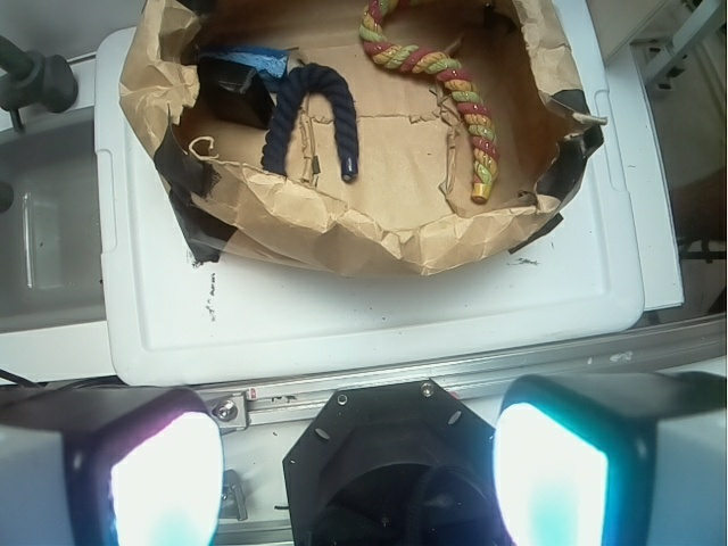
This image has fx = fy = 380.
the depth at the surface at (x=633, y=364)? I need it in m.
0.284
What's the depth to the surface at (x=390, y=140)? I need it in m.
0.279
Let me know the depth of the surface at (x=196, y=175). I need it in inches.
7.1
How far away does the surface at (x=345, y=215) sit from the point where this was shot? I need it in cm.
17.3
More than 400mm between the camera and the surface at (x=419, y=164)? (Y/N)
N
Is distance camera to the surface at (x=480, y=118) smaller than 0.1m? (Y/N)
N
